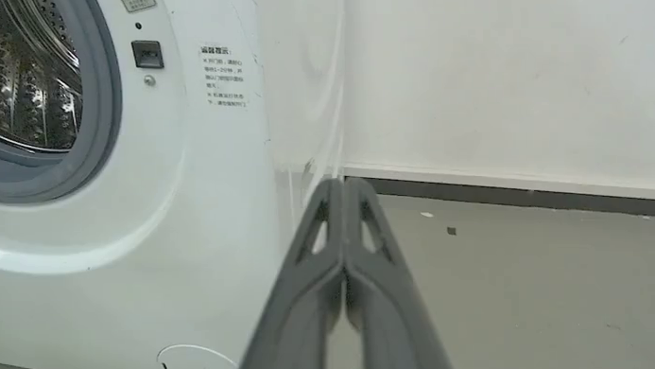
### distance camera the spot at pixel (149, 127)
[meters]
~0.406 m

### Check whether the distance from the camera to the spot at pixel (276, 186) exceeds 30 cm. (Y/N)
Y

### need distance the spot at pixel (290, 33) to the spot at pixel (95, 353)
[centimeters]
~47.7 cm

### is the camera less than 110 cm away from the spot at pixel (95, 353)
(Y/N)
Y

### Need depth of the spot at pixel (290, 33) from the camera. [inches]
~16.0 in

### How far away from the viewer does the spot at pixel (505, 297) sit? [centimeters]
~78.2 cm

